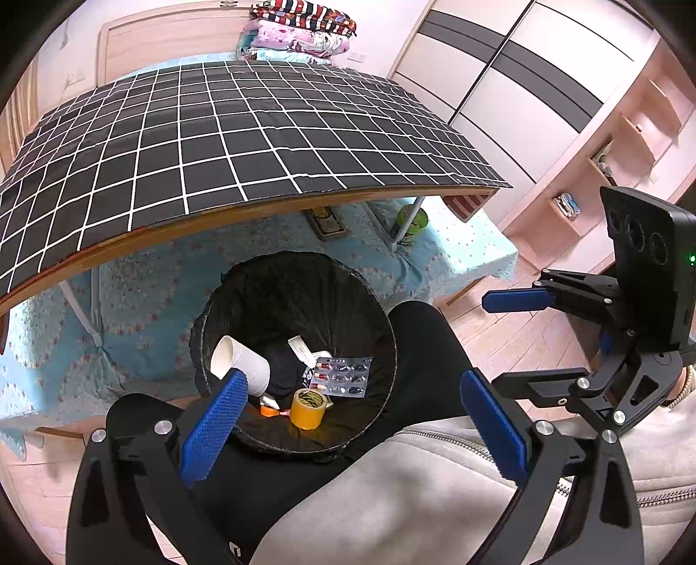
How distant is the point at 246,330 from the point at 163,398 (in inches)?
9.03

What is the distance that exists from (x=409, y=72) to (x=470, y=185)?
2194 millimetres

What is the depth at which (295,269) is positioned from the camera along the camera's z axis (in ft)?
1.085

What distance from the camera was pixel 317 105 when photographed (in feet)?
1.075

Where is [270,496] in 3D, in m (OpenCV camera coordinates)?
(-0.094, 0.224, 0.224)

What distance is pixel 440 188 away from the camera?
32.3 cm

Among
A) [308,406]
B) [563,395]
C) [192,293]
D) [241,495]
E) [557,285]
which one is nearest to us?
[563,395]

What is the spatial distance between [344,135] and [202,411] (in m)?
0.340

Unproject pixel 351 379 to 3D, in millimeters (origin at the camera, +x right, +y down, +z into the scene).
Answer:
(-4, 116, 362)

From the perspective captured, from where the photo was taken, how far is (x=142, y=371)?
0.317 meters

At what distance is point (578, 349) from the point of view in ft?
5.247

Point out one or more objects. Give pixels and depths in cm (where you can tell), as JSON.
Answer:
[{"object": "floor", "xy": [513, 335], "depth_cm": 133.6}, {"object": "bin liner", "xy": [300, 296], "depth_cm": 35.9}, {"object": "black-lined round bin", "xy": [244, 296], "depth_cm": 31.0}, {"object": "blister pack", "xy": [342, 376], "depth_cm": 37.3}, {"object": "white cardboard tube", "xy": [242, 363]}, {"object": "counter", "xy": [218, 131], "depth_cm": 22.7}]

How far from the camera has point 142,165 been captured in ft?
0.567

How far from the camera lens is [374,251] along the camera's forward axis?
0.600m

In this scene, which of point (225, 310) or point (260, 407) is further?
point (260, 407)

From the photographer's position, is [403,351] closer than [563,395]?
No

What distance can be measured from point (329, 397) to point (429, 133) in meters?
0.491

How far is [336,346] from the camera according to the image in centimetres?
40.5
